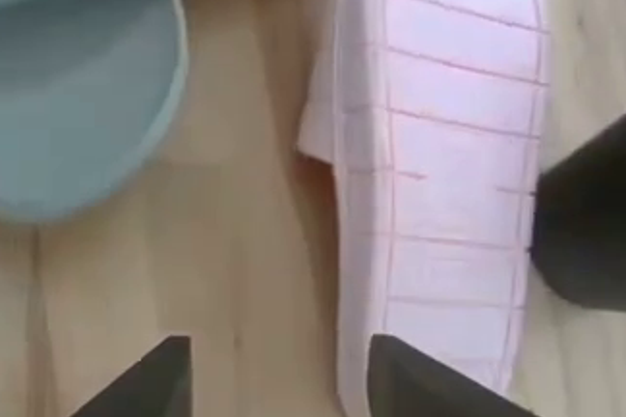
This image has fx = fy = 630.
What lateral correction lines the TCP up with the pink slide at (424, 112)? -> right by 7.0 centimeters
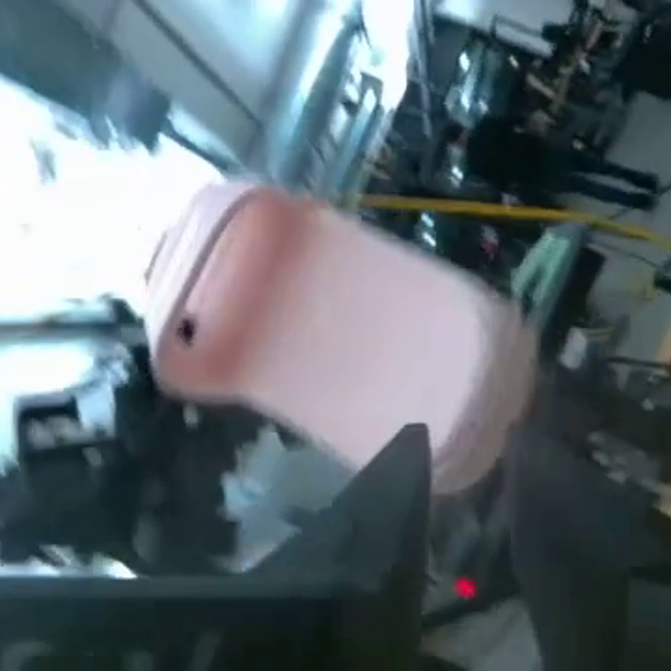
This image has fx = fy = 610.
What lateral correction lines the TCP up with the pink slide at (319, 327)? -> left by 5.5 centimeters
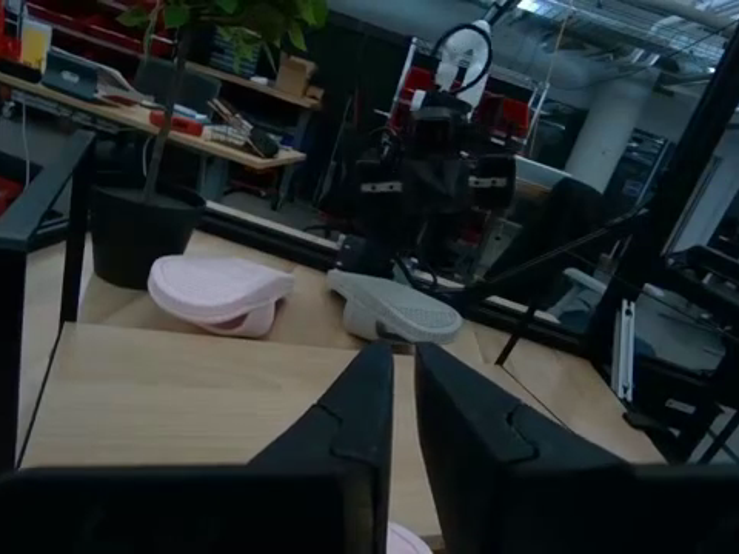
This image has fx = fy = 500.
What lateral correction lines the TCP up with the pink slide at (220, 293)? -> left by 12.7 centimeters
